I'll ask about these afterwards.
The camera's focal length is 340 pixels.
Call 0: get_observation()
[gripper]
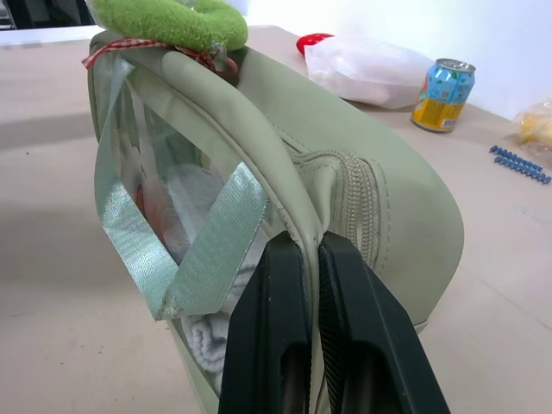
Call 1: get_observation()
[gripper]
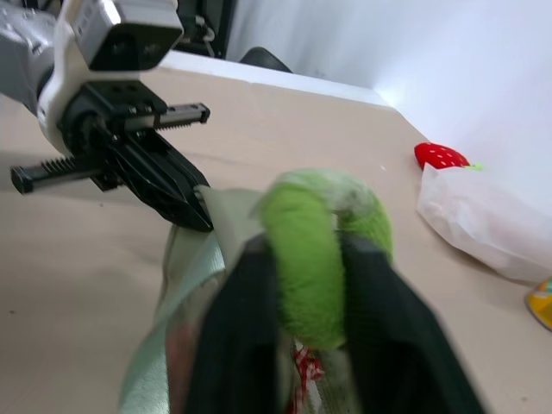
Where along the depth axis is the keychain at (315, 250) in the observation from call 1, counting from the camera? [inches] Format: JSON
{"value_in": 3.0}

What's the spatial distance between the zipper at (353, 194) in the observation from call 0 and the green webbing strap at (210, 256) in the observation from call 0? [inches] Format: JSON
{"value_in": 2.2}

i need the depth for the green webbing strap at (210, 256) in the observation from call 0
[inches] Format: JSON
{"value_in": 5.0}

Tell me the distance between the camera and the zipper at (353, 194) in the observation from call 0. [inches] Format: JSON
{"value_in": 4.2}

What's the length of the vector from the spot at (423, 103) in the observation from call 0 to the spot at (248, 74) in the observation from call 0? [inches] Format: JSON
{"value_in": 15.5}

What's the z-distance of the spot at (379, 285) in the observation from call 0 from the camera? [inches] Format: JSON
{"value_in": 2.8}

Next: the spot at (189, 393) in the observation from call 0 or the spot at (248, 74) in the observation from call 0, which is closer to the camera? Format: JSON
{"value": "spot at (248, 74) in the observation from call 0"}

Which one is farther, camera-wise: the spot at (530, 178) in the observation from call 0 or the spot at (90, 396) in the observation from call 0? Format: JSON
{"value": "spot at (530, 178) in the observation from call 0"}

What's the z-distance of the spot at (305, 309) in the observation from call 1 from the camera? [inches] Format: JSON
{"value_in": 2.9}

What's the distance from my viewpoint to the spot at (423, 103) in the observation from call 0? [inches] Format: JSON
{"value_in": 18.8}

